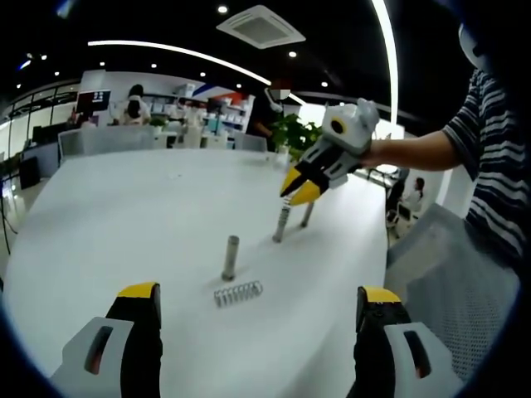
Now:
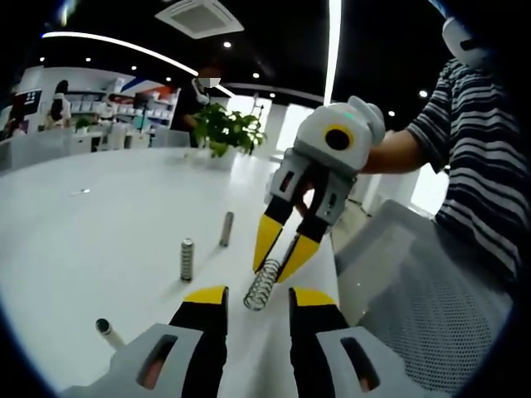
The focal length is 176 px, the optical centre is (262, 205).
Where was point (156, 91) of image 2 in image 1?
[228, 97]
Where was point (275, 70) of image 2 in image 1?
[342, 79]
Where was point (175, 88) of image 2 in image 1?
[246, 95]
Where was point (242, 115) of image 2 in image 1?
[317, 125]
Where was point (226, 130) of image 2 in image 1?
[302, 138]
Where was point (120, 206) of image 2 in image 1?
[217, 191]
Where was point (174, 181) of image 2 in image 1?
[259, 178]
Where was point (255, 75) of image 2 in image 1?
[324, 84]
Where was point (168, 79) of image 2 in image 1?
[239, 85]
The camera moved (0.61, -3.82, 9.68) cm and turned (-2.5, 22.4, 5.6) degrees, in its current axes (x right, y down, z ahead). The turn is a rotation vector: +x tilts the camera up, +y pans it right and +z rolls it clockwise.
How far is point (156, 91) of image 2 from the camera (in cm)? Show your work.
In image 1: (228, 97)
Lens distortion: too large to triangulate
Depth by eye ≈ 352.5 cm
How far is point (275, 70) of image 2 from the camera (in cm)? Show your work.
In image 1: (342, 79)
Lens distortion: too large to triangulate
Depth by eye ≈ 326.3 cm
